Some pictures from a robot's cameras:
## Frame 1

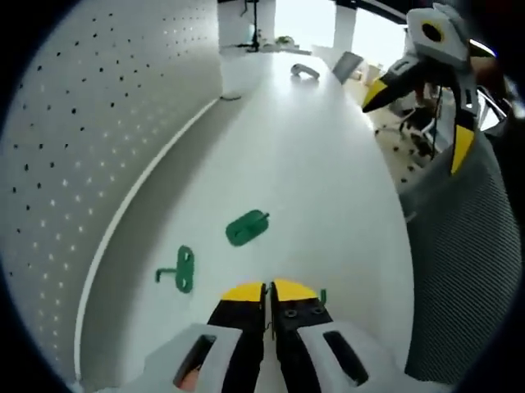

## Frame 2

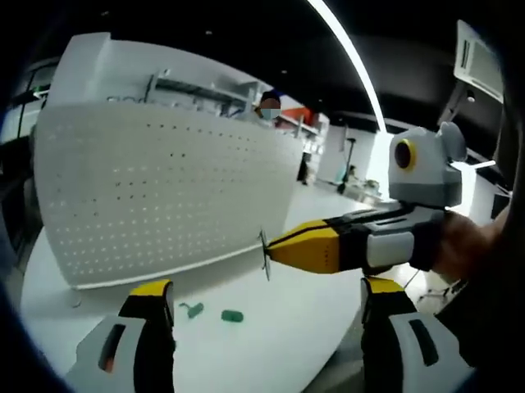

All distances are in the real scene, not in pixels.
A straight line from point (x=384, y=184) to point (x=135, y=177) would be 5645mm long.
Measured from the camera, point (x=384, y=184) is 4357mm away.
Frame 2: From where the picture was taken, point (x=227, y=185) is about 407mm away.
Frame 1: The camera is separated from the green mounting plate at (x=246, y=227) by 168mm.
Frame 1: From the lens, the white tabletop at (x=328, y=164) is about 239mm away.
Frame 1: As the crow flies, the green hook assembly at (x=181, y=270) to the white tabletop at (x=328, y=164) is 229mm.
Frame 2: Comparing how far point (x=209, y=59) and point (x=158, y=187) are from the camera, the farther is point (x=209, y=59).
